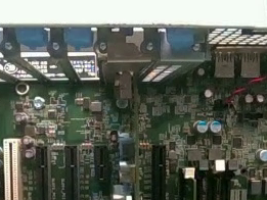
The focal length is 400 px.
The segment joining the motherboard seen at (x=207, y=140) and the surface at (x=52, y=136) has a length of 110 mm.
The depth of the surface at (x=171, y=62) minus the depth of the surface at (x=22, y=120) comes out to -90 mm.
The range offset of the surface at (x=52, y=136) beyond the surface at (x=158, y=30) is 101 mm.
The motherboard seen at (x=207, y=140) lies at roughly 290 mm from the camera.
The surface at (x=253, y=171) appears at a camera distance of 291 mm.
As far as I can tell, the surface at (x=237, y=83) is 293 mm from the camera.
